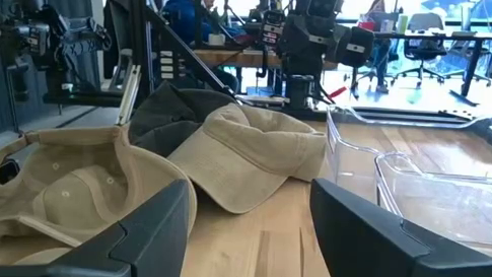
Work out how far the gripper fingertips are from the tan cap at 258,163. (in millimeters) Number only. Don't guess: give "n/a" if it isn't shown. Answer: 363
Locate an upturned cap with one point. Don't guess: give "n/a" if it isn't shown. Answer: 65,199
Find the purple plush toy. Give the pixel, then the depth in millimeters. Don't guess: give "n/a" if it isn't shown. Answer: n/a
